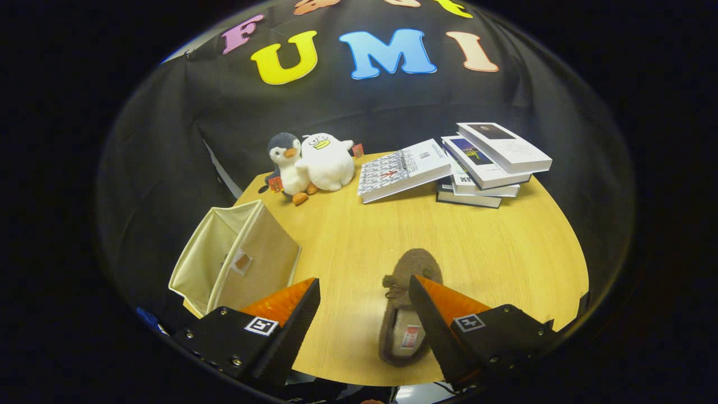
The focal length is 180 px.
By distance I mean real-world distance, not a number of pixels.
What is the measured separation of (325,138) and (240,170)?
0.70 meters

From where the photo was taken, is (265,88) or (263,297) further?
(265,88)

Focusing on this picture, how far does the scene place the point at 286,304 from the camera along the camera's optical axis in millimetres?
95

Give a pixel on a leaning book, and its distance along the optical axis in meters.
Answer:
(401, 168), 0.469 meters

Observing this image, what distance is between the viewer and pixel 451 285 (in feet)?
0.93

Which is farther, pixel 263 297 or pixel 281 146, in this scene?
pixel 281 146

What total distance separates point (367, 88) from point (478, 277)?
80.8 centimetres

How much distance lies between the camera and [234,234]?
409 mm

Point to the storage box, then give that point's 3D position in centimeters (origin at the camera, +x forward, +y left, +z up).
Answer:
(238, 261), at (22.9, 19.6, -9.3)

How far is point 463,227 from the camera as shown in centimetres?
36.5

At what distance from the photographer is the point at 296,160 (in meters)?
0.51

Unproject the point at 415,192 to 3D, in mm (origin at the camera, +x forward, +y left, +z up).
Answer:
(480, -138, 53)

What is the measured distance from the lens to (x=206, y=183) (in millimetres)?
767

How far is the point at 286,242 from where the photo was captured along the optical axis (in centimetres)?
37.2

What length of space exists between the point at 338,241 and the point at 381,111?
0.63 metres

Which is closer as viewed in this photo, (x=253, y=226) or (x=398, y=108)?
(x=253, y=226)

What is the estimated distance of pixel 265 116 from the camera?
678mm

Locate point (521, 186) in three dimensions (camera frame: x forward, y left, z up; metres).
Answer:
(0.388, -0.460, 0.076)

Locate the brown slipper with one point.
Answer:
(405,280)

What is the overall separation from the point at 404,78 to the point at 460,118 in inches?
12.64
